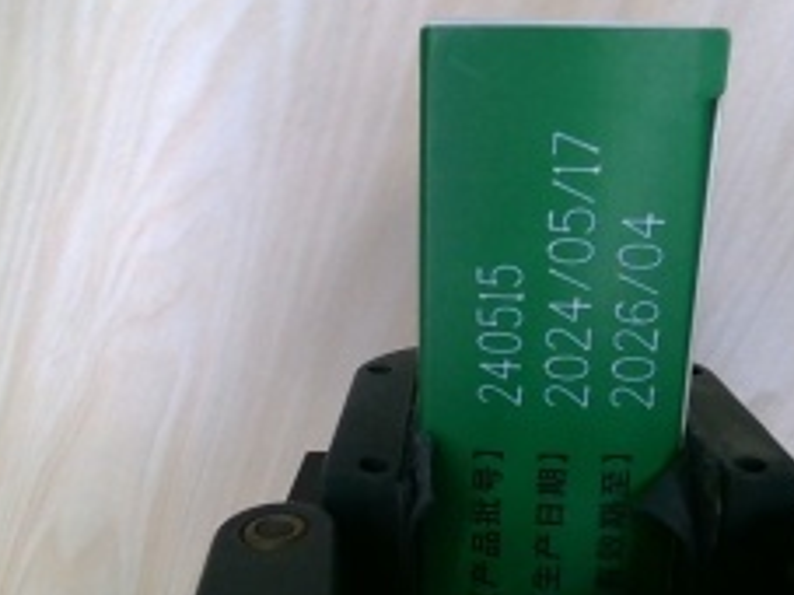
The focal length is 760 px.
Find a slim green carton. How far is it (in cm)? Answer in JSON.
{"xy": [568, 110], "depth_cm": 7.6}
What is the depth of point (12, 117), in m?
0.26
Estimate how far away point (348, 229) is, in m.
0.25
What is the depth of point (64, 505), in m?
0.29
